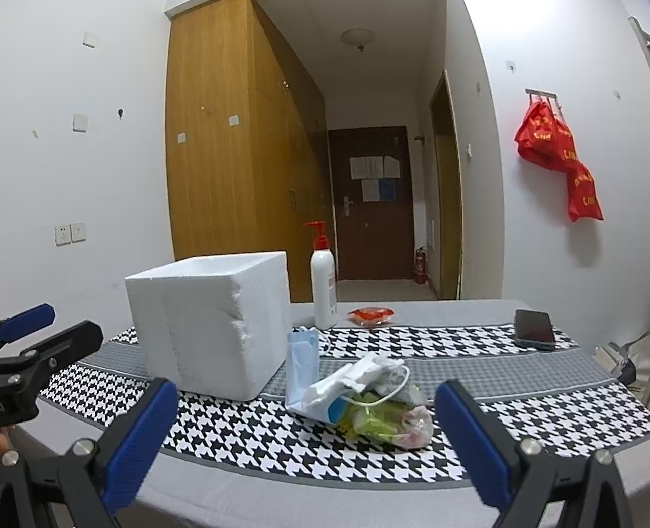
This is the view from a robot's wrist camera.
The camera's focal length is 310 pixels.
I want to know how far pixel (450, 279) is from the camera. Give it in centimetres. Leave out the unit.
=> 285.1
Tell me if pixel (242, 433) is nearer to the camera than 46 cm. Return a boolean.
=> true
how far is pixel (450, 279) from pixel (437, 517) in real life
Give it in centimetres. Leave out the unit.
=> 292.1
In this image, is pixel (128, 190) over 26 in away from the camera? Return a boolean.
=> true
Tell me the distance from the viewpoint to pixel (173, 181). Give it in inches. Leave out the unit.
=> 66.3
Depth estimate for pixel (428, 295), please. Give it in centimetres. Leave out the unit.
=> 329.8
